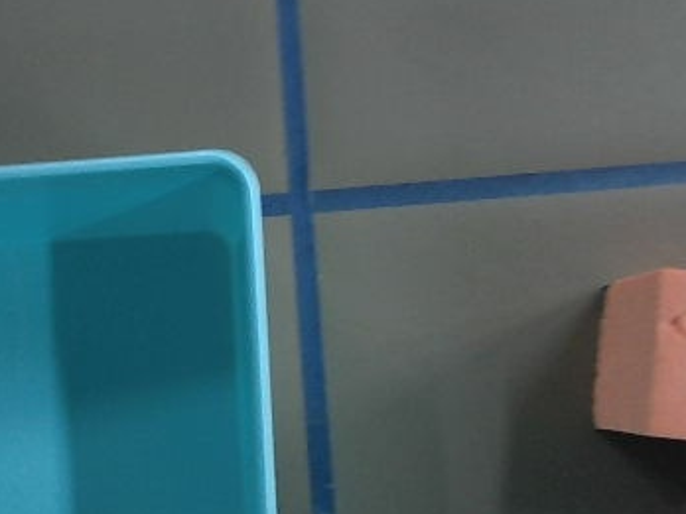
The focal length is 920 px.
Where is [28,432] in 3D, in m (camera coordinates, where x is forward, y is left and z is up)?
(0.375, 0.133, -0.074)

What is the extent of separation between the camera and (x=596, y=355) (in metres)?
0.40

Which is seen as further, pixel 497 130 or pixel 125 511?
pixel 497 130

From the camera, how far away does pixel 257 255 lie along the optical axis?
0.973ft

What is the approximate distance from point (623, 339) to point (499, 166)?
90 mm

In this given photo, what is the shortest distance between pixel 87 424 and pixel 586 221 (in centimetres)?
23.1

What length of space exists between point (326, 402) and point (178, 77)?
15.5 centimetres

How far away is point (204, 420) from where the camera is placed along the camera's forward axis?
38.3 cm

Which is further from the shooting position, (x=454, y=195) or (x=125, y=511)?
(x=454, y=195)

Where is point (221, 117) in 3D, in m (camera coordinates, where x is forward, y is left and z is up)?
(0.399, 0.053, 0.061)

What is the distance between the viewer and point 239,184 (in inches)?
11.95

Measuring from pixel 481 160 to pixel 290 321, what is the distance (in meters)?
0.11

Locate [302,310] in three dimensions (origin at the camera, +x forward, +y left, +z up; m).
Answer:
(0.393, 0.017, -0.023)

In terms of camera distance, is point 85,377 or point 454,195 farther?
point 454,195

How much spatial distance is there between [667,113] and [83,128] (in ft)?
0.83

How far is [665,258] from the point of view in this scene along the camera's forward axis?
0.41m

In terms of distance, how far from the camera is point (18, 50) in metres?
0.39

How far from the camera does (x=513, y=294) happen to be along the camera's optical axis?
40.3 cm

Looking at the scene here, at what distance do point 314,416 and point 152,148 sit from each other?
0.444ft

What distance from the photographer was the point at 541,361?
401 millimetres

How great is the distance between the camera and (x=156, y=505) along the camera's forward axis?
378mm
